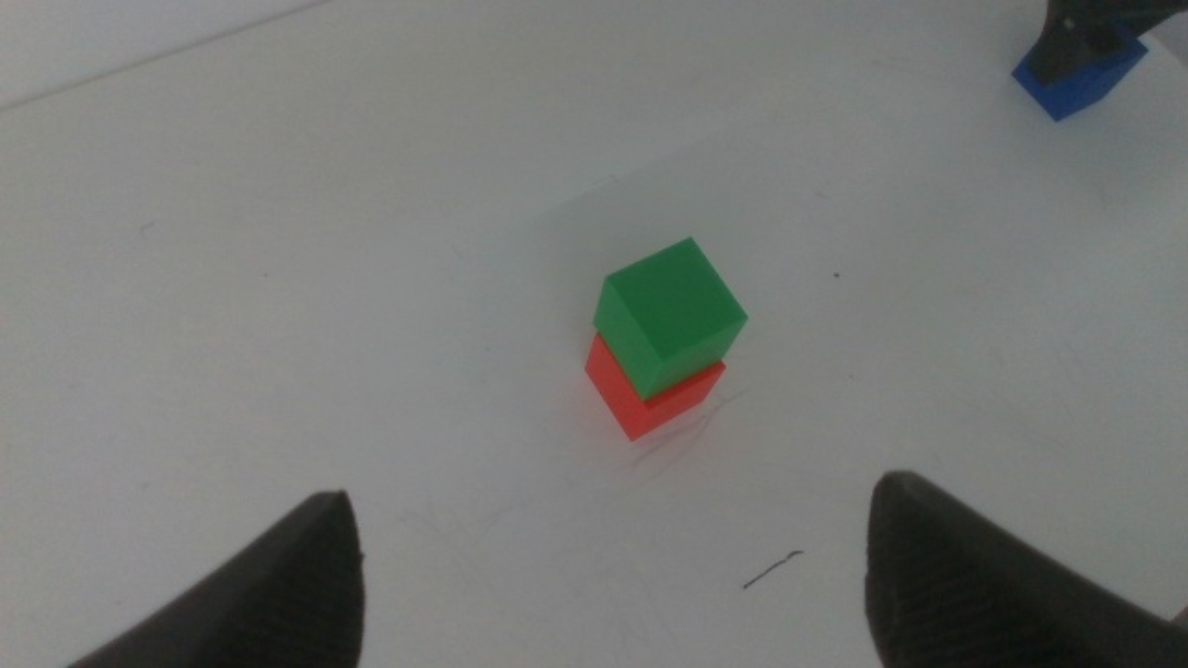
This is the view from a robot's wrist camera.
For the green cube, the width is 6.4 cm.
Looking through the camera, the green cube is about 37.9 cm away.
